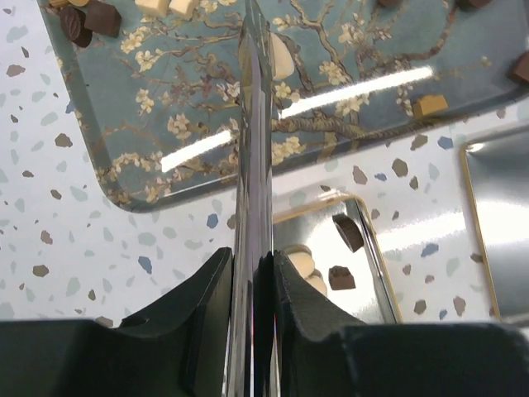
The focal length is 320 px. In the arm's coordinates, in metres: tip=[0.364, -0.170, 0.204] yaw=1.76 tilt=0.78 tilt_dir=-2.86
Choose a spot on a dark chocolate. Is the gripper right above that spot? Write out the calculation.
Dark chocolate: pixel (72, 16)
Spot straight below the gripper: (251, 254)
Error right in the image ≈ -0.198 m
Error up in the image ≈ 0.191 m
Image right, in the arm's axes = (cos(yaw), sin(yaw)) = (cos(1.76), sin(1.76)) = (-0.188, 0.982)
Image up, in the arm's axes = (-sin(yaw), cos(yaw)) = (-0.982, -0.188)
Move = error right × image right + error up × image up = -0.198 × (-0.188, 0.982) + 0.191 × (-0.982, -0.188) = (-0.150, -0.230) m
New position = tip + move = (0.364, -0.170) + (-0.150, -0.230) = (0.214, -0.400) m
Distance to move = √((-0.150)² + (-0.230)²) = 0.275 m
Lined up (within 0.02 m)? 0.275 ≥ 0.02, so no
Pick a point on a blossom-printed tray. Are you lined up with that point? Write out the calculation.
Blossom-printed tray: pixel (153, 90)
Spot straight below the gripper: (251, 254)
Error right in the image ≈ -0.125 m
Error up in the image ≈ 0.124 m
Image right, in the arm's axes = (cos(yaw), sin(yaw)) = (cos(1.76), sin(1.76)) = (-0.188, 0.982)
Image up, in the arm's axes = (-sin(yaw), cos(yaw)) = (-0.982, -0.188)
Move = error right × image right + error up × image up = -0.125 × (-0.188, 0.982) + 0.124 × (-0.982, -0.188) = (-0.098, -0.146) m
New position = tip + move = (0.364, -0.170) + (-0.098, -0.146) = (0.266, -0.316) m
Distance to move = √((-0.098)² + (-0.146)²) = 0.176 m
Lined up (within 0.02 m)? 0.176 ≥ 0.02, so no
